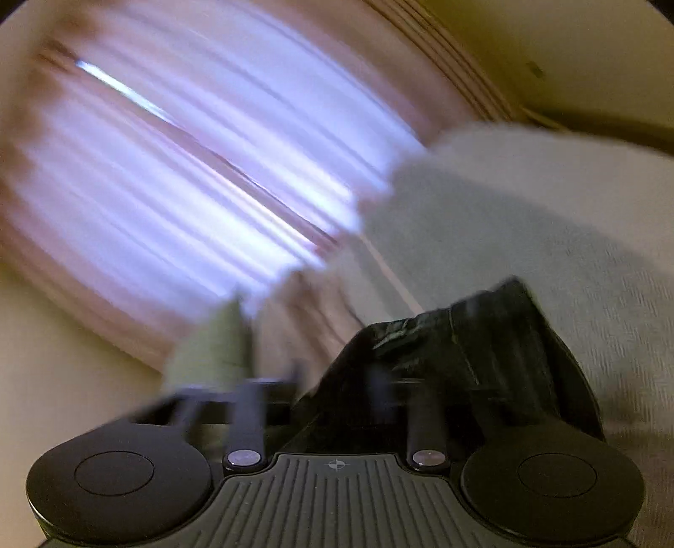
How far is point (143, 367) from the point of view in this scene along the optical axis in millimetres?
1749

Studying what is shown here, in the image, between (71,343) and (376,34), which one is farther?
(71,343)

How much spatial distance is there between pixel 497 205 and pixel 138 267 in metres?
1.69

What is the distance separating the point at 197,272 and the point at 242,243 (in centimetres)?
30.8

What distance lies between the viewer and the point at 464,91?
1311 millimetres

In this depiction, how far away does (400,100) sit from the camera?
1.34 m

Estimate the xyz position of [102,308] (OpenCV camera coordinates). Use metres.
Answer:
(-1.410, 0.106, 1.541)

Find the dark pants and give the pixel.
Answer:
[485, 337]

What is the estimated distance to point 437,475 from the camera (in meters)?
0.05

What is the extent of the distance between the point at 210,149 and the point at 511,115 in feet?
5.46

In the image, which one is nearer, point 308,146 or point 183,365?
point 183,365

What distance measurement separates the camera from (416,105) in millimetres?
1363

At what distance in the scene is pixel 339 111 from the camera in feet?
4.39

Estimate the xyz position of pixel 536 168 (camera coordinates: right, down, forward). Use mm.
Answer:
(431, -257, 511)

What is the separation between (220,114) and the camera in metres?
1.23

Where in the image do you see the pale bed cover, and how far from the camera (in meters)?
[548, 202], 0.455 meters

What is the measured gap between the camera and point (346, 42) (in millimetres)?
1149

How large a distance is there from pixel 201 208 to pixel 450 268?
127.4 cm

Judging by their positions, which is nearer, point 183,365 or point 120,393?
point 183,365
